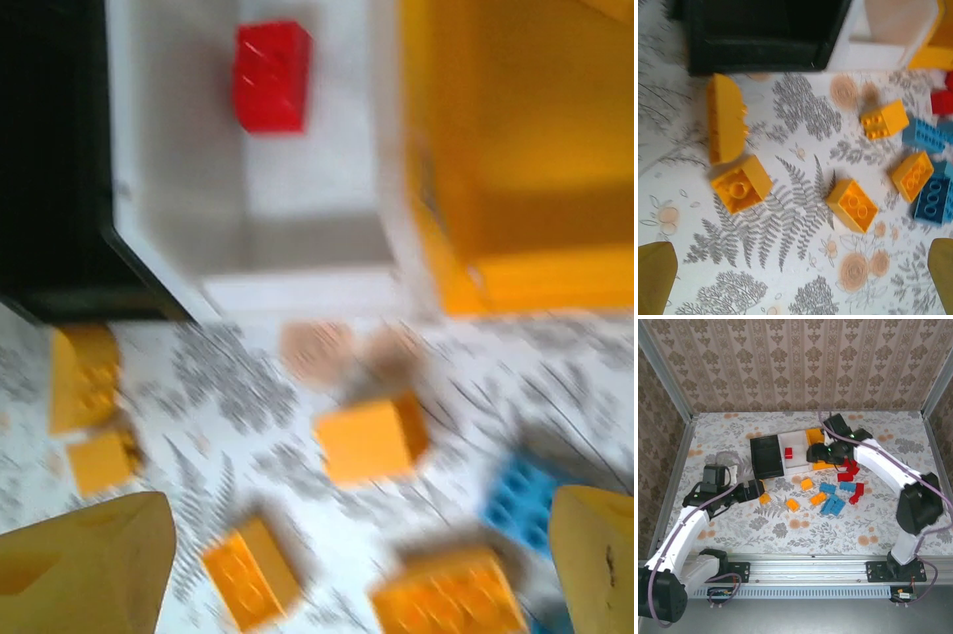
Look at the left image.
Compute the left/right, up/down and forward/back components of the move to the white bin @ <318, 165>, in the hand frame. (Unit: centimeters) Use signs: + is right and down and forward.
(-1.8, -3.1, 19.4)

